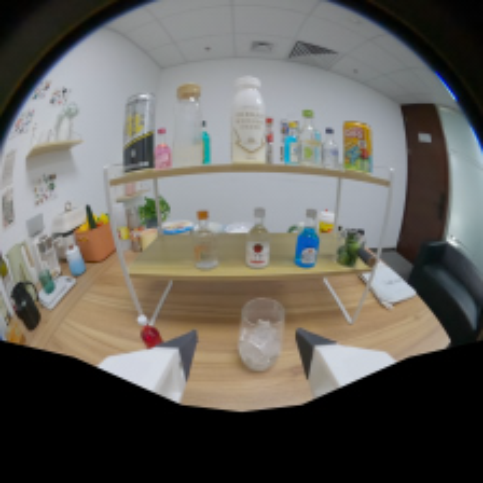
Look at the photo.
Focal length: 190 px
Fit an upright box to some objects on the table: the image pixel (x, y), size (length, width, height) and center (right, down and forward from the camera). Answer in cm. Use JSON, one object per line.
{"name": "clear glass with ice", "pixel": [261, 318], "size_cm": [6.8, 6.4, 13.4], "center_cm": [3.2, 16.4, 27.5]}

